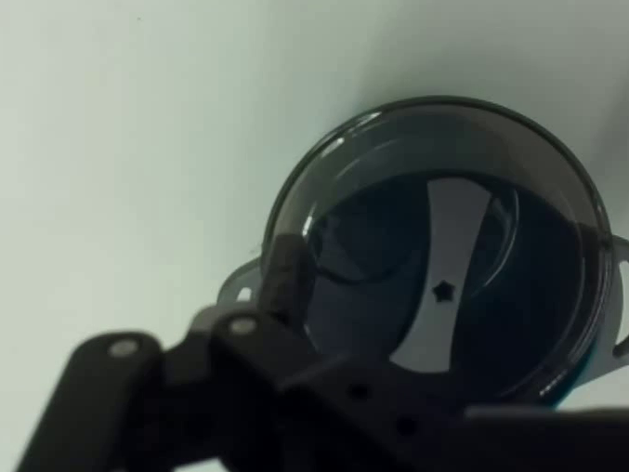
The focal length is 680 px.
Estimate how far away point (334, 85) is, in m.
0.283
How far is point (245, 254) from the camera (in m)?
0.311
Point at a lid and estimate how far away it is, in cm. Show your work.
Position in the image: (445, 242)
Opposite edges: (284, 186), (605, 294)
Span in pixels = √((605 − 284)² + (294 − 186)²) = 339 px
Real span ≈ 10.9 cm
Depth = focal length × real span ÷ span in pixels = 680 × 10.9 ÷ 339 = 21.9 cm
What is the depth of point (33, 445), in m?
0.089
